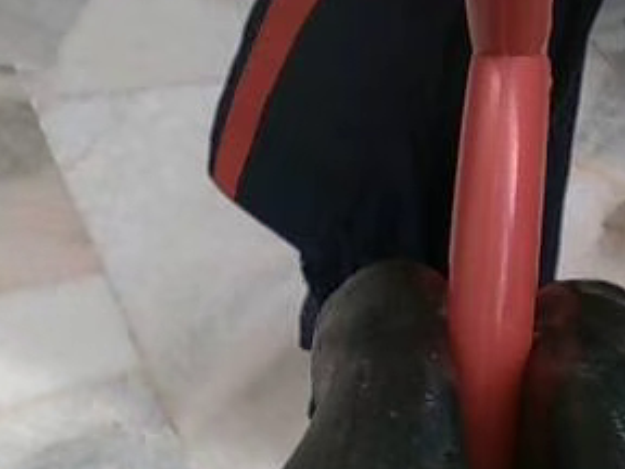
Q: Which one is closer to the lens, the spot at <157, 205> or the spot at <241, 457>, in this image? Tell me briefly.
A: I'd say the spot at <241, 457>.
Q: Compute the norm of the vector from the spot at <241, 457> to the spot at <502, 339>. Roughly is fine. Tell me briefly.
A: About 718 mm, straight-line.
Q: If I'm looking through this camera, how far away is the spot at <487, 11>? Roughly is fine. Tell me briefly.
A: Approximately 84 mm.
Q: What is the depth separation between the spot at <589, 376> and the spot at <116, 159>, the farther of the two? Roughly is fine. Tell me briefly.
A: Roughly 845 mm farther from the camera.
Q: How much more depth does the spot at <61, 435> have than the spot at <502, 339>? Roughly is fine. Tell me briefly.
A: Roughly 694 mm.
